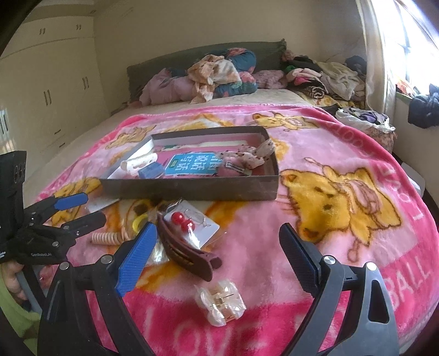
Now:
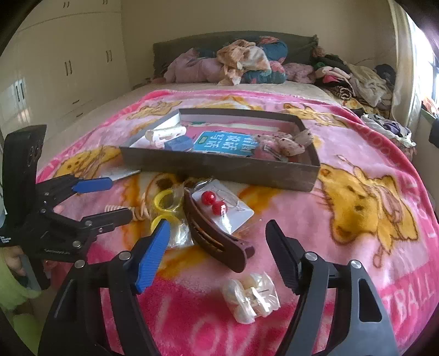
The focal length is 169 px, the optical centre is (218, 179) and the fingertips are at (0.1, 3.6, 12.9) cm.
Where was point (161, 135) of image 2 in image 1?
[134, 164]
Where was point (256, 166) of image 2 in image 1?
[217, 184]
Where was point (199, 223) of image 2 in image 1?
[171, 241]
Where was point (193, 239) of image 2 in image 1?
[168, 255]
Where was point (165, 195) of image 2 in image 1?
[141, 219]
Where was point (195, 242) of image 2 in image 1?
[170, 258]
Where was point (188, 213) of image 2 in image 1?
[162, 233]
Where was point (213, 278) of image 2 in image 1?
[188, 288]
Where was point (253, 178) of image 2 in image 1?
[219, 194]
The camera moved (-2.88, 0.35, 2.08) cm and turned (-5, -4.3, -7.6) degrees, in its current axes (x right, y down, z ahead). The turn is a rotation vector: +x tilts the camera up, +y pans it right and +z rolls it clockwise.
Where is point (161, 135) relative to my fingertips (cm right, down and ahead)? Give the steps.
In image 1: (134, 164)
Lens distortion: small
Without the rotation = (134, 164) rotated by (5, 4.3, 7.6) degrees = (152, 140)
Shift in x = 152 - 161 = -9 px, too small to triangulate
Depth: about 27.3 cm
Right of the camera: about -9.8 cm
Down from the camera: about -7.7 cm
From the fingertips = (right, down, depth) - fingertips = (-9.8, -7.7, 27.3) - (0.1, 3.6, 12.9) = (-9.9, -11.3, 14.4) cm
Between the fingers? no
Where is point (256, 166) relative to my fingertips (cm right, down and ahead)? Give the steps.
In image 1: (217, 184)
Lens distortion: small
Without the rotation = (217, 184) rotated by (5, 4.3, 7.6) degrees = (230, 170)
Shift in x = 230 - 256 = -26 px
Pixels from centre = 230 - 218 = 12 px
Depth = (focal length * move right - pixels from centre * move ahead) / shift = (169 * (-2.88) - 12 * 2.08) / (-26) = (-486.72 - 24.96) / (-26) = -511.68 / (-26) = 19.7 cm
Right of the camera: about 4.6 cm
Down from the camera: about -1.6 cm
From the fingertips = (right, down, depth) - fingertips = (4.6, -1.6, 19.7) - (0.1, 3.6, 12.9) = (4.5, -5.2, 6.8) cm
Between the fingers? no
